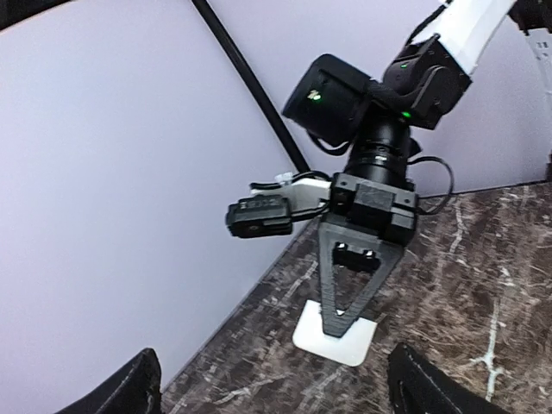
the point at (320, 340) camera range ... 191mm
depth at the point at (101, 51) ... 596mm
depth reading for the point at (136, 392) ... 73mm
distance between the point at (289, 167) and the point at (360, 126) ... 721mm
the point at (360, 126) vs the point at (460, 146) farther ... The point at (460, 146)
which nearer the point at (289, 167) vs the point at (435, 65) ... The point at (435, 65)
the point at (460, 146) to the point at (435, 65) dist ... 517mm
